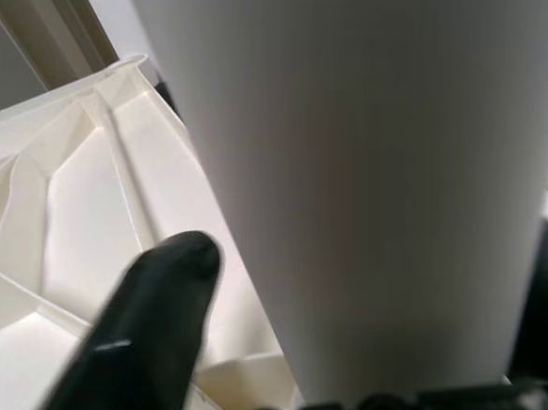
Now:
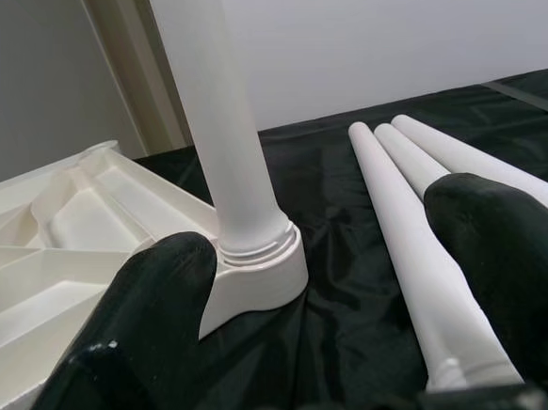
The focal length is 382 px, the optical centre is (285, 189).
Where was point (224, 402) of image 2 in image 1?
out of view
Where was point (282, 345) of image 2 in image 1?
out of view
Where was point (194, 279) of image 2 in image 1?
on the gripper
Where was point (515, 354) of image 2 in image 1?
on the gripper
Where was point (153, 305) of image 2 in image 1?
on the gripper
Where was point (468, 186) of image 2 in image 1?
on the gripper
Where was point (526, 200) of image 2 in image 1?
on the gripper
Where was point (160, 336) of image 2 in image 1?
on the gripper
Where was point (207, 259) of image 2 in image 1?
on the gripper
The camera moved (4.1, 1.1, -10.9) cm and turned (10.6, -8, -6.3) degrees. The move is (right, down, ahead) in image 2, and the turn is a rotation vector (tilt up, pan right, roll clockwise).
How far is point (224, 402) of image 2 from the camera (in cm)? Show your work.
In image 1: out of view, so can't triangulate
Estimated depth ≈ 15.3 cm
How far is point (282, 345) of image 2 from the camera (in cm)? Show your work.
In image 1: out of view, so can't triangulate
Estimated depth ≈ 17.9 cm
